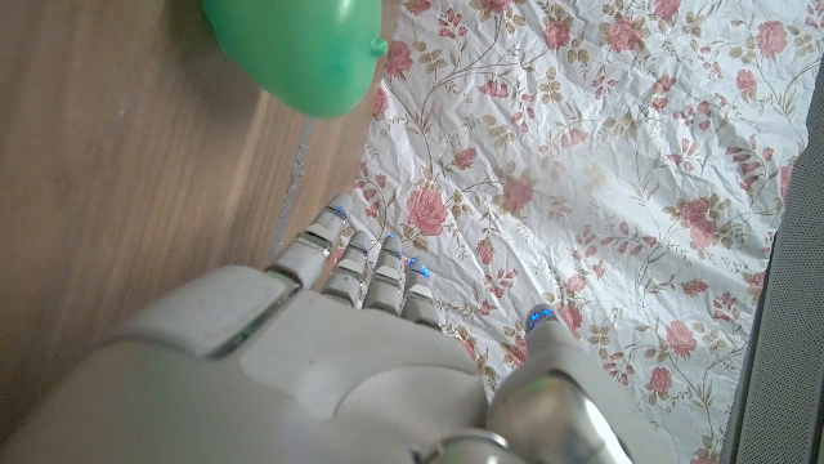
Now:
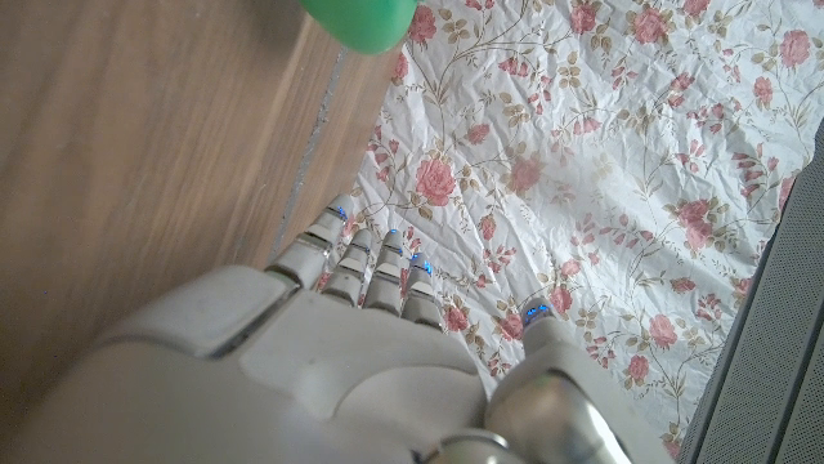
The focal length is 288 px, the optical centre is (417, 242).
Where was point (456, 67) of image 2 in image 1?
[436, 96]
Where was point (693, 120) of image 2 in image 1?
[680, 120]
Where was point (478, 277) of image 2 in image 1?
[481, 304]
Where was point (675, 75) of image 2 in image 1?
[656, 78]
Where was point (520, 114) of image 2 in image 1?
[506, 134]
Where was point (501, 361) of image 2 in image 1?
hidden
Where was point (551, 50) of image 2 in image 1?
[529, 69]
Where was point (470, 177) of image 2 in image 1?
[462, 202]
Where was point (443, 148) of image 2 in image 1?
[432, 177]
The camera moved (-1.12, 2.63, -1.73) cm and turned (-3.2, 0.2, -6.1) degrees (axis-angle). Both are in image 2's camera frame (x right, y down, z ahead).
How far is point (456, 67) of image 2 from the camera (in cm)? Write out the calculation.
Match in image 1: (436, 96)
Lens distortion: small, but non-square pixels can throw off triangulation
Depth by eye ≈ 53.8 cm
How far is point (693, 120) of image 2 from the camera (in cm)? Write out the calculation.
Match in image 1: (680, 120)
Lens distortion: small, but non-square pixels can throw off triangulation
Depth by eye ≈ 55.1 cm
